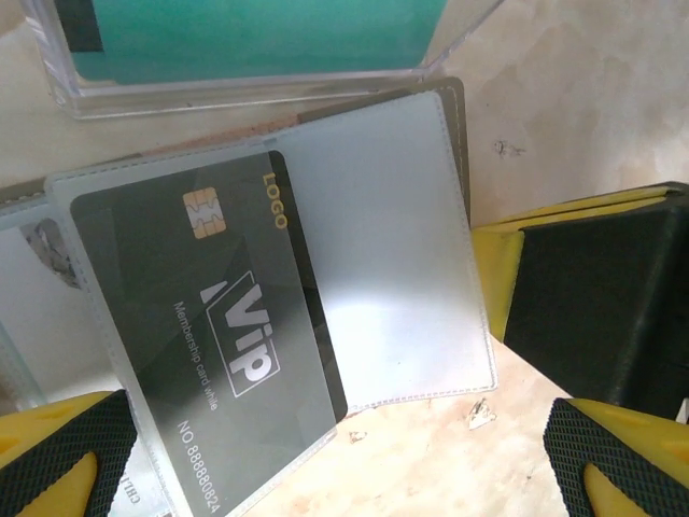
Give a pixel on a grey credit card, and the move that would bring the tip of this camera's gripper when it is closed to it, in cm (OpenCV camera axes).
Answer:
(216, 357), offset (-3.2, -1.0, 1.6)

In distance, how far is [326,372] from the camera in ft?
0.443

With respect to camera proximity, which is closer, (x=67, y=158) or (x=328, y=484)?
(x=67, y=158)

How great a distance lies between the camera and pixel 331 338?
0.134 metres

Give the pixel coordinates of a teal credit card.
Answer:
[259,32]

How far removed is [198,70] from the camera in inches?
4.16

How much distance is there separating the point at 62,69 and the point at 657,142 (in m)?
0.247

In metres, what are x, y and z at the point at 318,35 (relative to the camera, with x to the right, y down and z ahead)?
(-0.005, -0.057, 0.106)

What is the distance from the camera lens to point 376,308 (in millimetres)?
135

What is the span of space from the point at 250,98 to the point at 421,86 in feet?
0.194

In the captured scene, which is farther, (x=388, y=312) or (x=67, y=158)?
(x=388, y=312)

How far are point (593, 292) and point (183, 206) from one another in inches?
4.11

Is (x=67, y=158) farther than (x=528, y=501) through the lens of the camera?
No

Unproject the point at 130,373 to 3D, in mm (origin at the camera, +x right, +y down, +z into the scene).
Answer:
(-48, 26, 98)

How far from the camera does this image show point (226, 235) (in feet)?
0.356

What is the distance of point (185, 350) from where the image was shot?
0.104 meters

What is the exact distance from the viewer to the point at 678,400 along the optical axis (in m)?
0.104

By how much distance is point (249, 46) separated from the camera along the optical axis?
0.103m

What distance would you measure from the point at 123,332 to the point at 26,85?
2.38 inches
